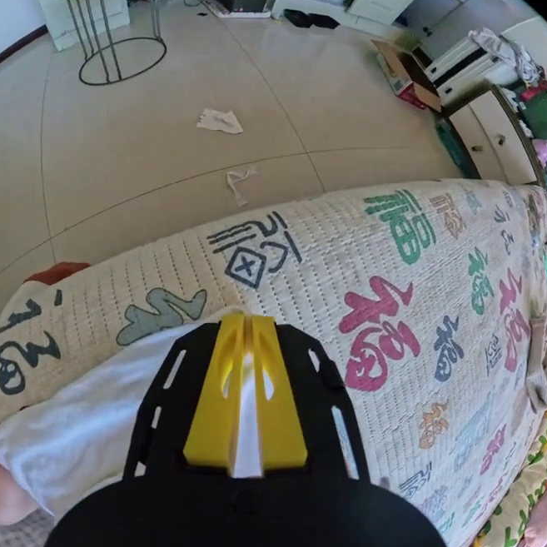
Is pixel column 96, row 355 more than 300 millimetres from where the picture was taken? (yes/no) No.
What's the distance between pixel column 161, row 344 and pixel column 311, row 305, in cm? I'd say 12.5 centimetres.
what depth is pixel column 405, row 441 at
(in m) 0.216 metres.
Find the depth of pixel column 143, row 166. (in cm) That's 57.2 centimetres.
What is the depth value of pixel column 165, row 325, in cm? Depth: 15.5 centimetres.
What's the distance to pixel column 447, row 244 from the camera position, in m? It's 0.280 metres away.
